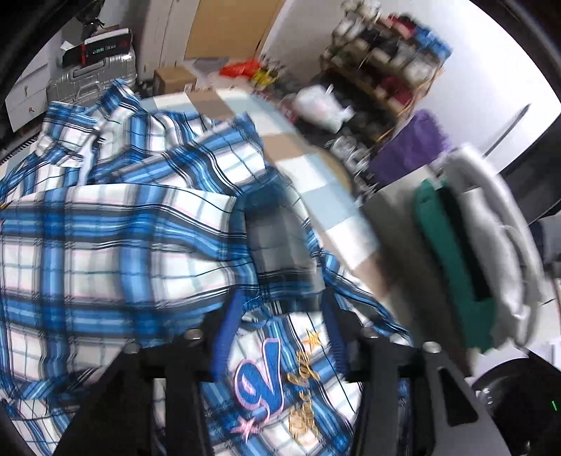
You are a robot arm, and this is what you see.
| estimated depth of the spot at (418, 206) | 26.4 centimeters |
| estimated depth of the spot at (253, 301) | 15.2 centimeters |
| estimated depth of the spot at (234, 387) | 12.4 centimeters |
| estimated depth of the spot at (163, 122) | 19.0 centimeters |
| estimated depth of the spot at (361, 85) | 101.4 centimeters |
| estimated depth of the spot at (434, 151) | 81.3 centimeters |
